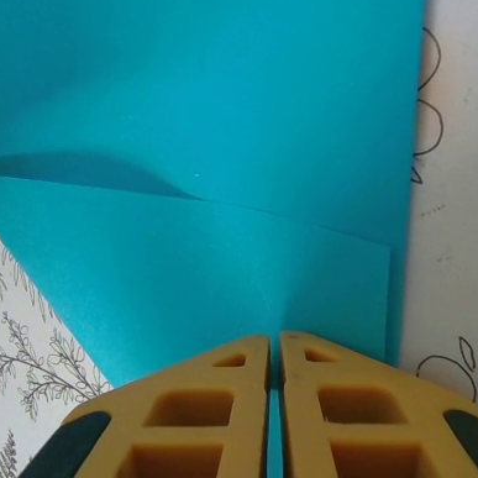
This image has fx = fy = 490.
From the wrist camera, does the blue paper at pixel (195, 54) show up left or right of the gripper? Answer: Left.
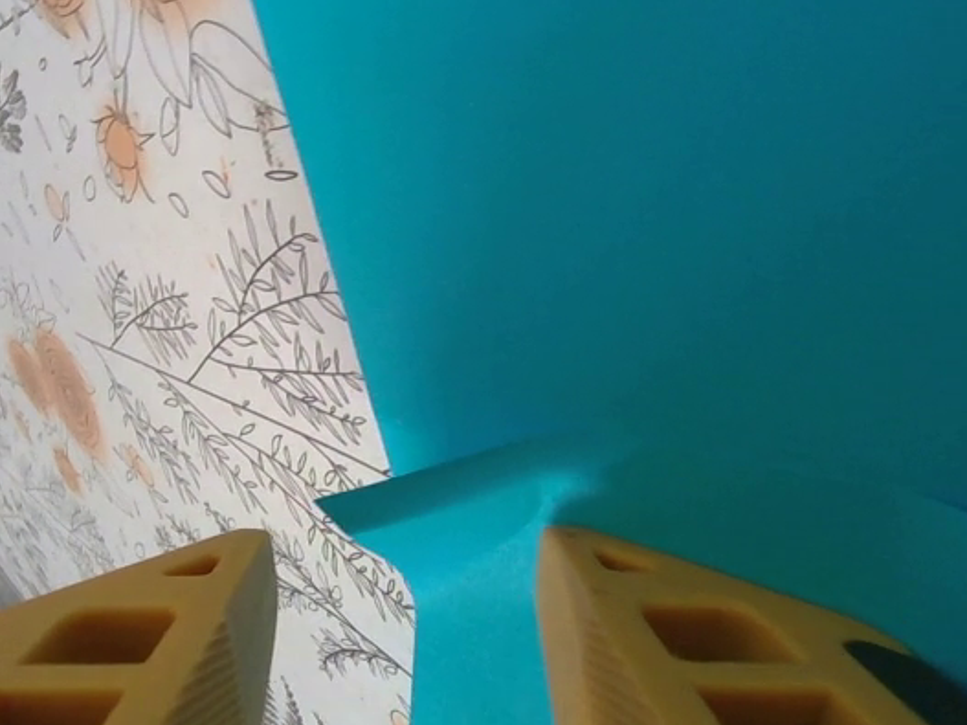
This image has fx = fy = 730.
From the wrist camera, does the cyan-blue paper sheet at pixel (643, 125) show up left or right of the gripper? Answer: Right.
